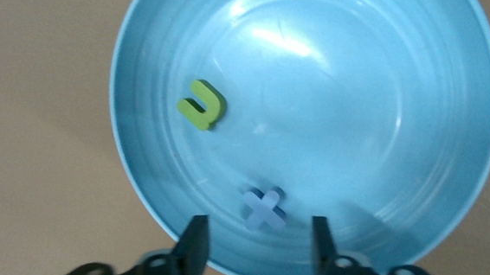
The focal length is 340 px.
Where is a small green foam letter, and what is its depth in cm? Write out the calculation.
Location: (203, 118)
Edge pixels: (188, 118), (215, 89)
Size in the image = sqrt((215 - 188)^2 + (118 - 89)^2) = 40 px
Physical size: about 2.4 cm
Distance = focal length * physical size / size in the image = 340 * 2.4 / 40 = 20.4 cm
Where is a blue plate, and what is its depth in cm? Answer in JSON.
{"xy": [335, 41], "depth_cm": 17.9}
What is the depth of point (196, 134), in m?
0.201
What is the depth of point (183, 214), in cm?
19.9
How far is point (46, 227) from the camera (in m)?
0.238
